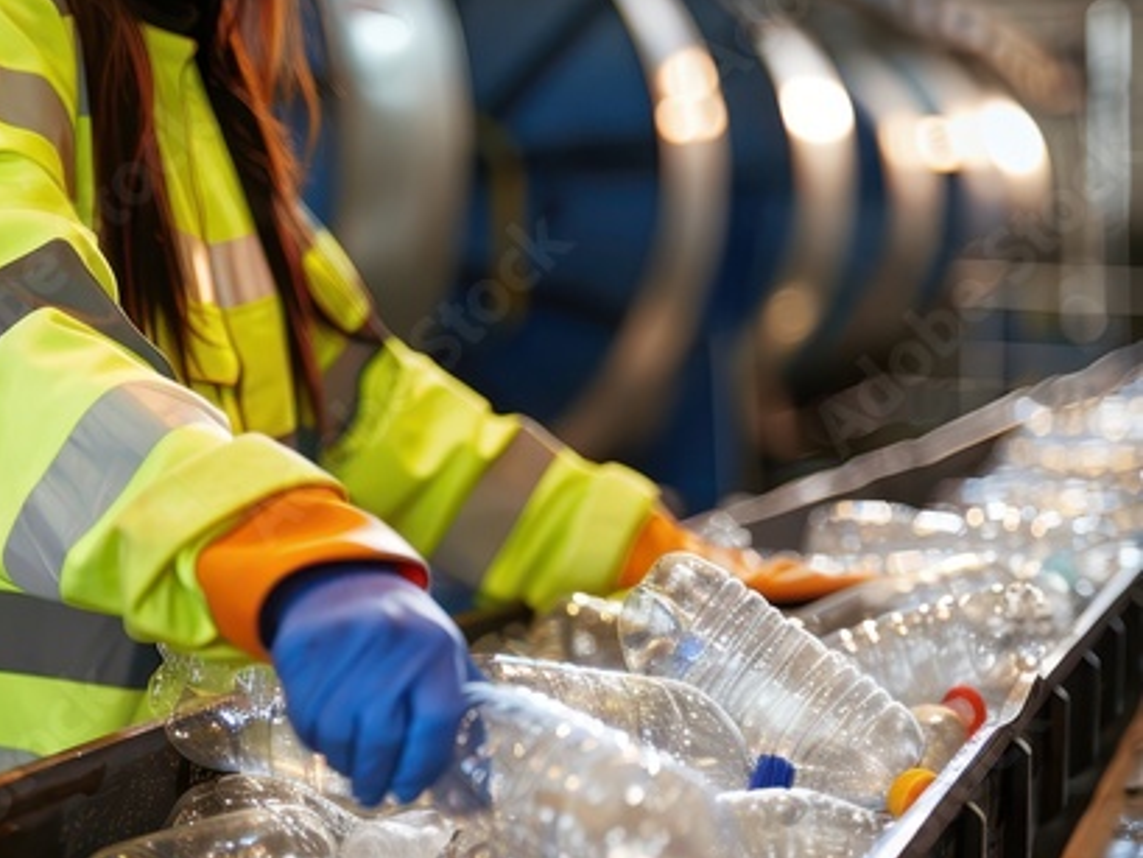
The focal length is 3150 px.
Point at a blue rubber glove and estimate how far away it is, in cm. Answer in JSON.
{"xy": [370, 674], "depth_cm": 169.8}
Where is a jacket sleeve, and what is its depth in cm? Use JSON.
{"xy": [1, 303], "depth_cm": 190.6}
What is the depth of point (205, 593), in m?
1.75
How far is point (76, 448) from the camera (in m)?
1.82
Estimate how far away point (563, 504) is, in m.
2.69
